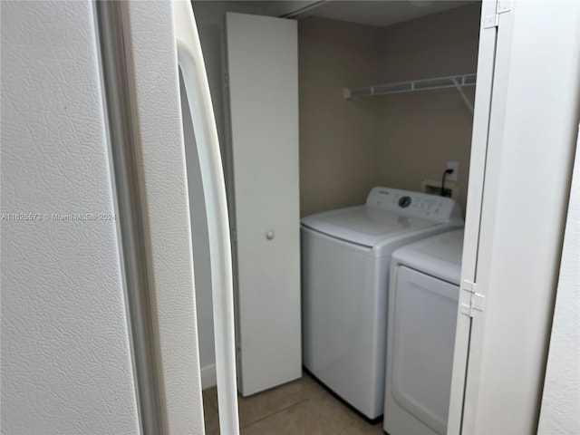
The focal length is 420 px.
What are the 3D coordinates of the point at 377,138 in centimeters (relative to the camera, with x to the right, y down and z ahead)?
(59, -54, 286)

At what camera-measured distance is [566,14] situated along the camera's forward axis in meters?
0.95

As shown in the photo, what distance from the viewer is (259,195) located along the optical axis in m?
2.16

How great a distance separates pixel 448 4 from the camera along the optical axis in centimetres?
219

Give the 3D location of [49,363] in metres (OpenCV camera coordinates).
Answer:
(-0.27, 0.17, 0.48)

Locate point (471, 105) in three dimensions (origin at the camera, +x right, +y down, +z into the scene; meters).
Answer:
(0.95, -0.58, 2.20)

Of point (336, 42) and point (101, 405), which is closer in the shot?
point (101, 405)

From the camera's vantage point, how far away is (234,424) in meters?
0.67

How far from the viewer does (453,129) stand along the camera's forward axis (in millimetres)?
2365

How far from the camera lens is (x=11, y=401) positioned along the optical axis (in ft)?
1.53

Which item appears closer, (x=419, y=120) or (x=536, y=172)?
(x=536, y=172)

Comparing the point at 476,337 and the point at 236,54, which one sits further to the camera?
the point at 236,54

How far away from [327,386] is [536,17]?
81.1 inches

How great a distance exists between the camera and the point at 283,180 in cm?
221

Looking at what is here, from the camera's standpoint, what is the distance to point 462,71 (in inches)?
89.1

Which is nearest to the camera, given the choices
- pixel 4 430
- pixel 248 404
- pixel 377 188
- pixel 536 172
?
pixel 4 430

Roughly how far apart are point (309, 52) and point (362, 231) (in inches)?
44.4

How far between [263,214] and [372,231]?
563 mm

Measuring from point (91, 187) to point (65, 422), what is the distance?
0.29m

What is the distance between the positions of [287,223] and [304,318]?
2.11ft

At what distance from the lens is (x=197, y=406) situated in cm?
63

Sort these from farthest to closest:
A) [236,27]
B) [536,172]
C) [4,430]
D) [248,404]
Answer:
[248,404] → [236,27] → [536,172] → [4,430]

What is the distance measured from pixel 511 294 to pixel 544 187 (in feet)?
1.01
